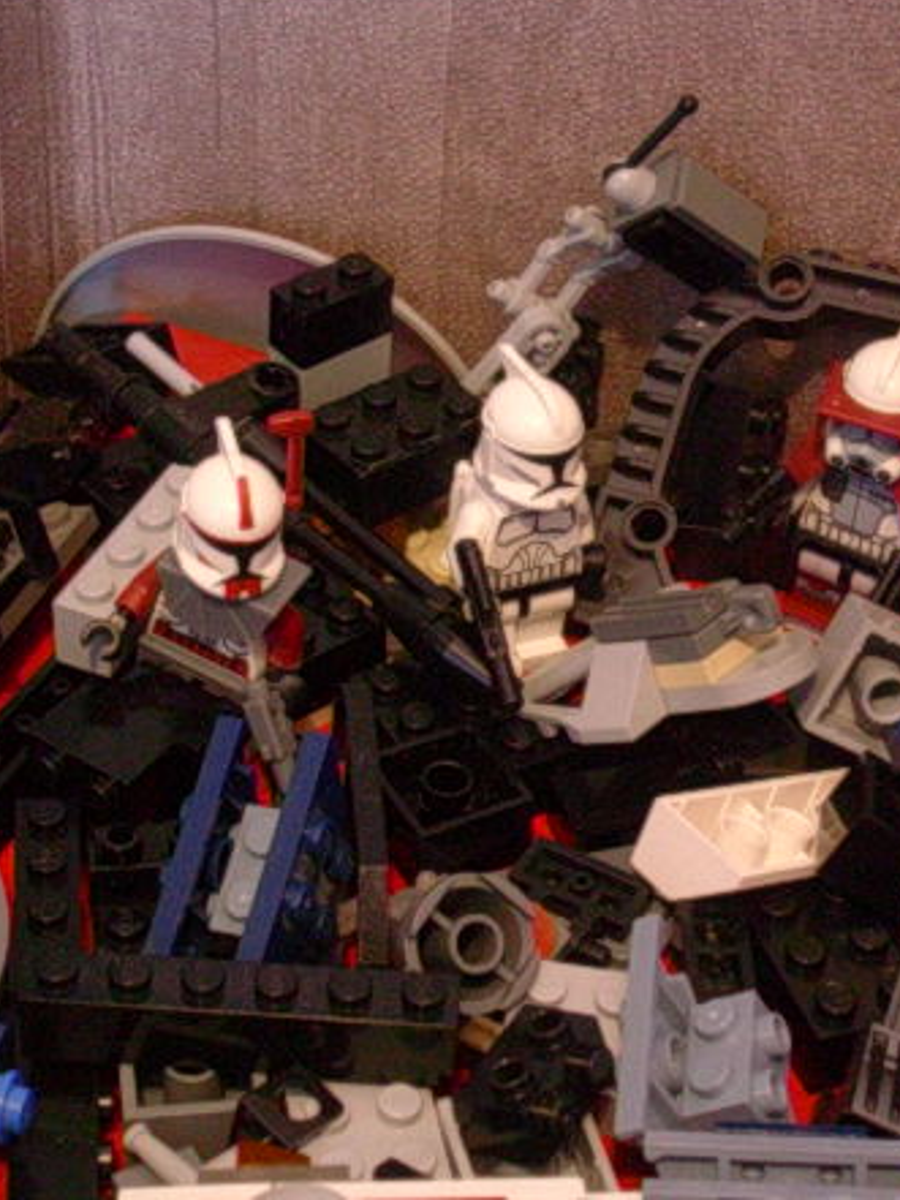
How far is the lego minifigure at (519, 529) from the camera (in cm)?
37.1
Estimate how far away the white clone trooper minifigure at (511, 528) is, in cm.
37.1
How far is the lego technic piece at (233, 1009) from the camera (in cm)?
33.3
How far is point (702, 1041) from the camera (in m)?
0.34
